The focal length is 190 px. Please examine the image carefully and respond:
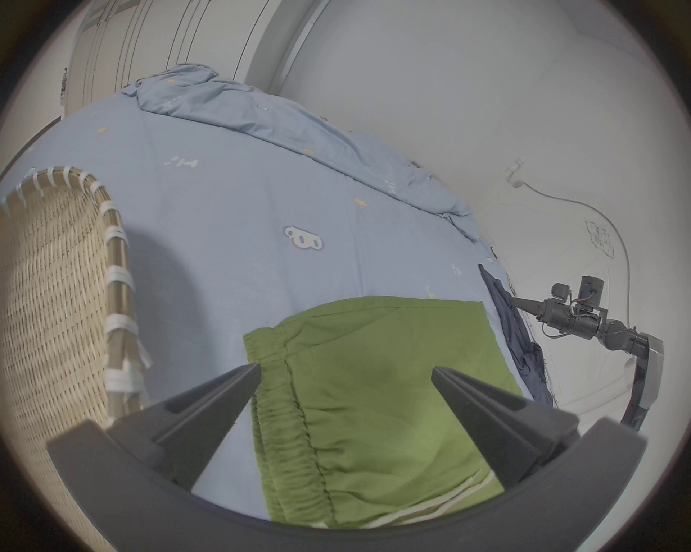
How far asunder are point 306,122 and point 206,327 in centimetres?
51.6

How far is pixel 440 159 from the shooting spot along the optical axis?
4.346 feet

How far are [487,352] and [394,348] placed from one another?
0.237 metres

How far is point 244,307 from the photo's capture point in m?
0.145

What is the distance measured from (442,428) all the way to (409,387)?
65mm

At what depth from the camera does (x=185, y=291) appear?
0.124 meters

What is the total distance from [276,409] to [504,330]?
1.954 ft

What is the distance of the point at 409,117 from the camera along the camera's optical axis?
1.058 metres

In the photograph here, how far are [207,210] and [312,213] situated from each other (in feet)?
0.463

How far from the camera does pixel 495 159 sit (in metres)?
1.014

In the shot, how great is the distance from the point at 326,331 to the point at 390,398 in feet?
0.287

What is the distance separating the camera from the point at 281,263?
0.190m

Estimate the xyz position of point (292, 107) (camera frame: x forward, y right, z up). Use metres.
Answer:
(0.394, -0.148, 0.467)

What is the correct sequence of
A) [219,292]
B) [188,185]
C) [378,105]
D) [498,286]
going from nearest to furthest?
[219,292]
[188,185]
[498,286]
[378,105]

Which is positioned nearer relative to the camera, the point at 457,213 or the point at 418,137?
the point at 457,213

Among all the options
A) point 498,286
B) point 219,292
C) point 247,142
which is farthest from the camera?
point 498,286

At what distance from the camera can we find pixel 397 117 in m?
1.063

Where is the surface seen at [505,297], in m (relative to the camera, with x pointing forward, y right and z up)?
(0.555, 0.587, -0.079)

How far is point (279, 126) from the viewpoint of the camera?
1.148ft

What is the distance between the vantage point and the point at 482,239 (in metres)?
0.916

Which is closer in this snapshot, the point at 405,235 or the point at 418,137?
the point at 405,235

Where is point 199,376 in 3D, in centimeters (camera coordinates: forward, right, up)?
(9.9, -10.3, -7.1)

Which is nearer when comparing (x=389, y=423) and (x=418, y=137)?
(x=389, y=423)
